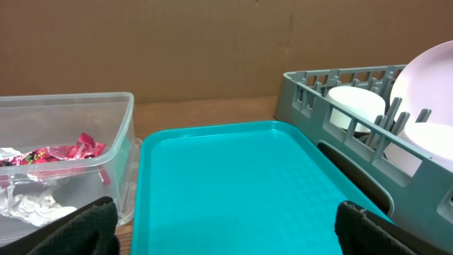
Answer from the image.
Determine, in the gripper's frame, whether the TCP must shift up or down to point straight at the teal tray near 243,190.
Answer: down
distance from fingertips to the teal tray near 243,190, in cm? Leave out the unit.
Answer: 24.1
